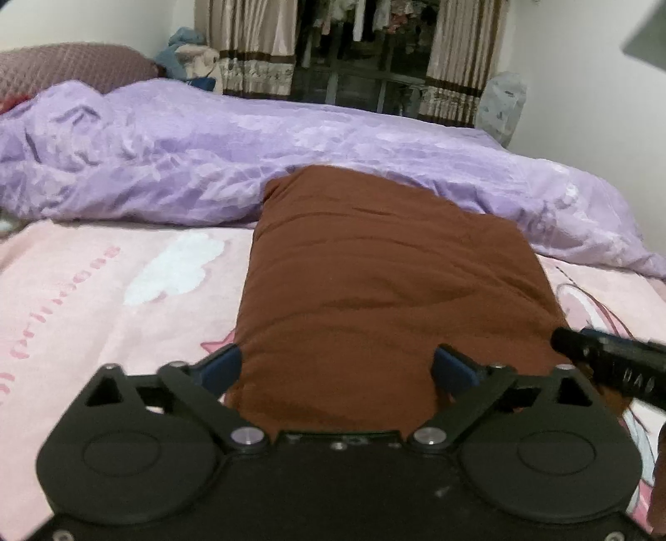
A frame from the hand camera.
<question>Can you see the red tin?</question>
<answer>no</answer>
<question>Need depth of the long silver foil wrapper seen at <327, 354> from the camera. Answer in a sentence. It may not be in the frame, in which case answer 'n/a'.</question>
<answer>n/a</answer>
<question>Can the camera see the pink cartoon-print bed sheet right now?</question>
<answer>yes</answer>
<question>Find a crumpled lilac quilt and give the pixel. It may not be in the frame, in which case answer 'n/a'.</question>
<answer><208, 154></answer>
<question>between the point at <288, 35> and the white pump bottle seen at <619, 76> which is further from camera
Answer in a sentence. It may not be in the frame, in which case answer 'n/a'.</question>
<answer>n/a</answer>
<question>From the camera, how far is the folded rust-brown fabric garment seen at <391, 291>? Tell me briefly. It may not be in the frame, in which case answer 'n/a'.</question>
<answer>About 18.3 centimetres.</answer>
